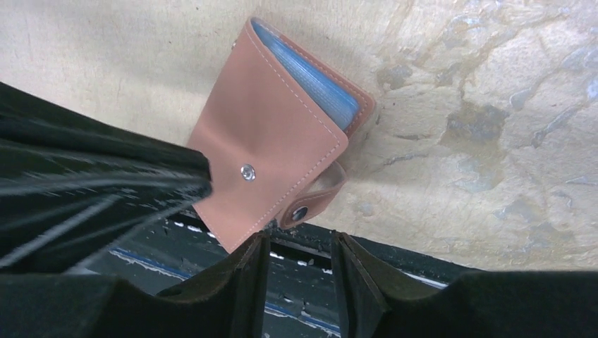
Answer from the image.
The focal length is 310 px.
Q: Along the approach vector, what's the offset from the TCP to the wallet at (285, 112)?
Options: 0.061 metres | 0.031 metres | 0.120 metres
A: 0.031 metres
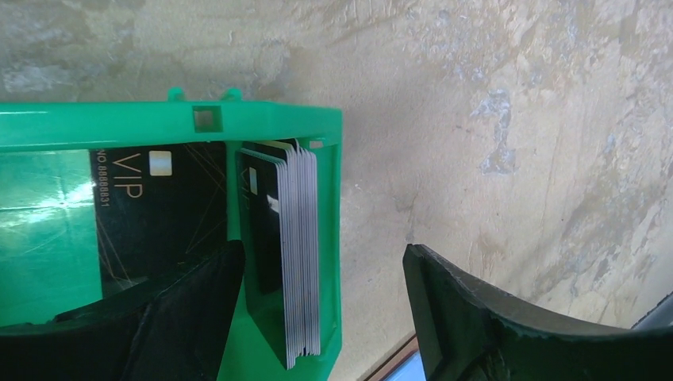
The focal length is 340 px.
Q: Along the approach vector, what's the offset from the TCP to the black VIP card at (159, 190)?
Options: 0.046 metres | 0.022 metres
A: 0.022 metres
